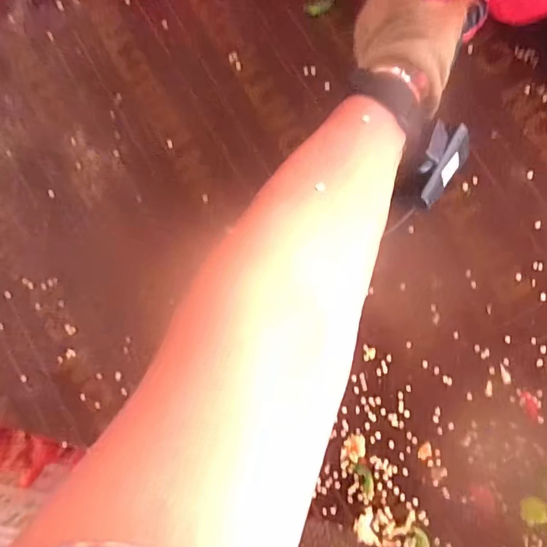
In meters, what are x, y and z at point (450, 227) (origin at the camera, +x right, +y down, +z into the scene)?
(0.167, -0.043, 0.404)

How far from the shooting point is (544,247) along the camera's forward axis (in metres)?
0.388

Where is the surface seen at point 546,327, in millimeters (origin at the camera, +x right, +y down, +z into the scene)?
(248, 48, 389)

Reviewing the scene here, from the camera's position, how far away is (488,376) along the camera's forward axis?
0.399 metres

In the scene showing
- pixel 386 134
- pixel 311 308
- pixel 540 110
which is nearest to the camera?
pixel 311 308

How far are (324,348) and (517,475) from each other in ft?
0.945

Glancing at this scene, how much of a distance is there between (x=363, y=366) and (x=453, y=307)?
100 mm

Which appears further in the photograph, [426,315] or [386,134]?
[426,315]

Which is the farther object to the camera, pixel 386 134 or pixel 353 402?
pixel 353 402

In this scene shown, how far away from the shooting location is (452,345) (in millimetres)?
404

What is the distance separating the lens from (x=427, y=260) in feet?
1.344

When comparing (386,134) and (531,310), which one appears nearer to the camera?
(386,134)

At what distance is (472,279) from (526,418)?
0.130 m

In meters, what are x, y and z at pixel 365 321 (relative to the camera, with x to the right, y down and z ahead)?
(0.089, 0.045, 0.418)

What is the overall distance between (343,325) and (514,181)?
268 millimetres

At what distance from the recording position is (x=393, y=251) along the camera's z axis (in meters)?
0.414

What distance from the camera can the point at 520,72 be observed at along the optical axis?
38.7 cm

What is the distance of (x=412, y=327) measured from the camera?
413 mm

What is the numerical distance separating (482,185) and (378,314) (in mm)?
154

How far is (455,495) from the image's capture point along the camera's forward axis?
403 mm

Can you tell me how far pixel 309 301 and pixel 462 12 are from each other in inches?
9.80

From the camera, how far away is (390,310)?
0.416 meters

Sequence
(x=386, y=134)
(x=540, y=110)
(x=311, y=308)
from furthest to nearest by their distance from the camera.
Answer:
(x=540, y=110) > (x=386, y=134) > (x=311, y=308)
